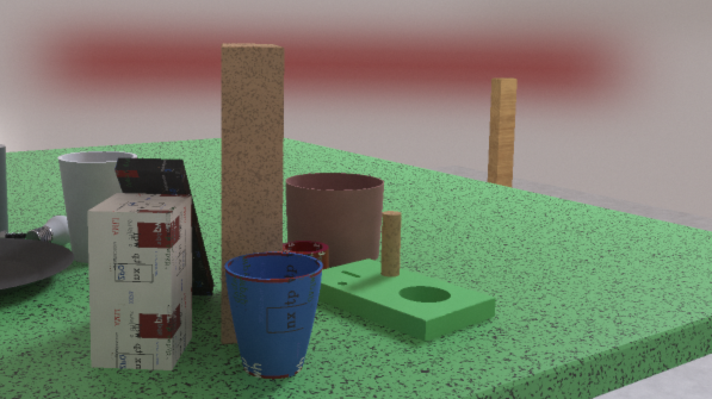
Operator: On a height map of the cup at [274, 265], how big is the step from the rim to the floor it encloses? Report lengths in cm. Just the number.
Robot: 5.9
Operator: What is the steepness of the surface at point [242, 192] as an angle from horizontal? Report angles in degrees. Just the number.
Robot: 90
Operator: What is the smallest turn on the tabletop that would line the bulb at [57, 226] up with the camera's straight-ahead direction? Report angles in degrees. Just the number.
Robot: 20
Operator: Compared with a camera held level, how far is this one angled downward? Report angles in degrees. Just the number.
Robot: 12
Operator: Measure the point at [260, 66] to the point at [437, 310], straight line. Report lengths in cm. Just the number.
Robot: 20.6
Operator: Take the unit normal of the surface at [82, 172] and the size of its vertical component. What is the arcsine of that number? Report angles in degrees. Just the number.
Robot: 6
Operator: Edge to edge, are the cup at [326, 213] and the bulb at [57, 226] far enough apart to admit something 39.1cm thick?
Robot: no
